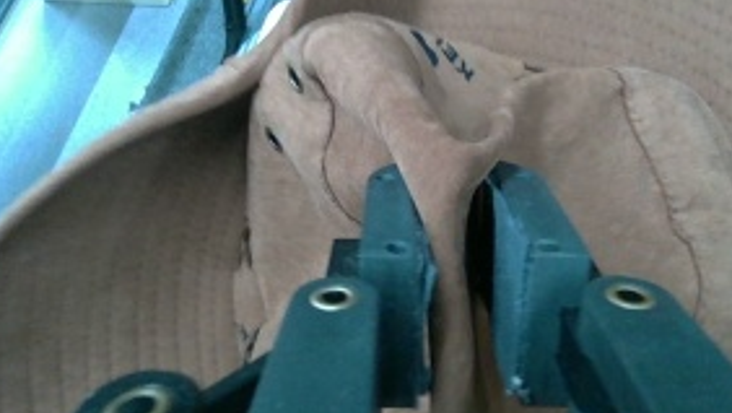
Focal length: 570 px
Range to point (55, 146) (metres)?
Maybe 1.584 m.
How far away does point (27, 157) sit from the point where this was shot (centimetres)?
I'd say 161.2 cm.
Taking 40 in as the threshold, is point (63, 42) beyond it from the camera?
Yes.
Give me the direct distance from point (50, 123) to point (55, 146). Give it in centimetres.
I'd say 9.1 cm.
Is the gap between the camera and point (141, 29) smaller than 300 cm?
Yes.
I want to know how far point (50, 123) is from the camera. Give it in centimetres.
162.5 cm, roughly.
